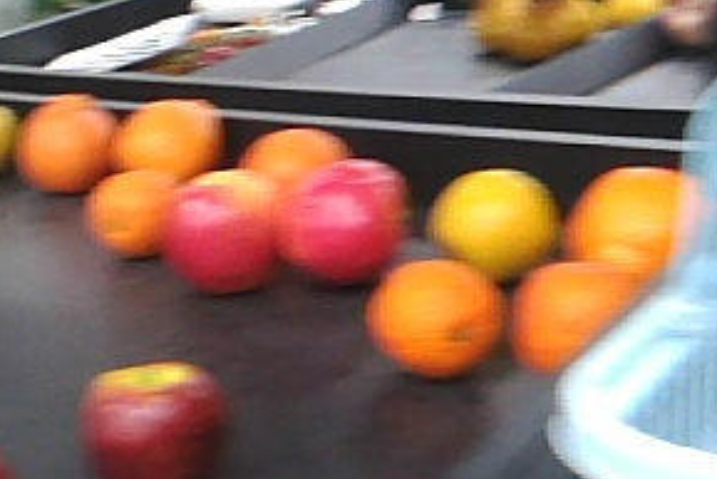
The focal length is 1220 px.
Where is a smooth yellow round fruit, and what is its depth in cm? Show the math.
Location: (492, 219)
Edges: (447, 189), (552, 250)
Size in the image = √((552 − 447)² + (250 − 189)²) = 121 px
Physical size ≈ 8.7 cm
Depth = focal length × physical size / size in the image = 1220 × 8.7 / 121 = 87.7 cm
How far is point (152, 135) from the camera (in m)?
1.15
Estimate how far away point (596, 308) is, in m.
0.71
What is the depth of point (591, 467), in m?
0.39
